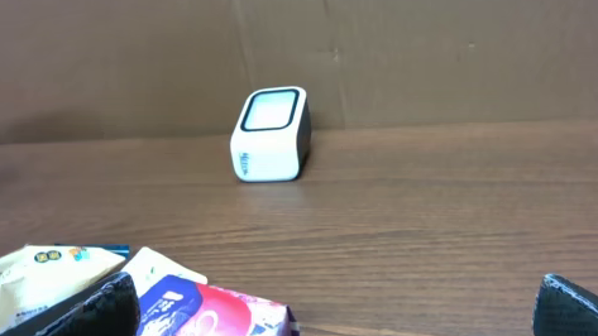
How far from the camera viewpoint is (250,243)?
0.434m

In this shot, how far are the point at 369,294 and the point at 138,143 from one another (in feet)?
1.865

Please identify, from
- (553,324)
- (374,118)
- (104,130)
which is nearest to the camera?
(553,324)

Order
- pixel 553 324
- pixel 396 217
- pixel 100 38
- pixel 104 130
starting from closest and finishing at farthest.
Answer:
pixel 553 324
pixel 396 217
pixel 100 38
pixel 104 130

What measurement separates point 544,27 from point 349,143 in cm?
30.1

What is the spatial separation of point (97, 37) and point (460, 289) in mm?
700

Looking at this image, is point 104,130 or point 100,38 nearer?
point 100,38

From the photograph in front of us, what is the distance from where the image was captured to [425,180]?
473 mm

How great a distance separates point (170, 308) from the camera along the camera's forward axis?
11.33 inches

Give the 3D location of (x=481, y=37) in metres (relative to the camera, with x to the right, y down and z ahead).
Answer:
(0.245, -0.176, 0.524)

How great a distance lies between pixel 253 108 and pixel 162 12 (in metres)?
0.243

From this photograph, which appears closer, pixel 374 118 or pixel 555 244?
pixel 555 244

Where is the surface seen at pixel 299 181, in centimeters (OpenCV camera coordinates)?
(0.1, 1.6, 53.2)

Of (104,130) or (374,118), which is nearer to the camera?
(374,118)

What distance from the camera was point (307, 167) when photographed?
0.559m

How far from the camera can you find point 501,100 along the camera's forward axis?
0.554m

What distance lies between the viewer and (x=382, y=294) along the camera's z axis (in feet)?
1.104

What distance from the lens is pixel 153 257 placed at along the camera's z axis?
401mm

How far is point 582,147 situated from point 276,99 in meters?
0.396

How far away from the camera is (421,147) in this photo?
550 millimetres

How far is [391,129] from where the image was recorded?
618 millimetres

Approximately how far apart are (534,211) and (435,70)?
0.258 m

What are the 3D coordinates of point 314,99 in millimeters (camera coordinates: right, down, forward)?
(25, -110, 648)
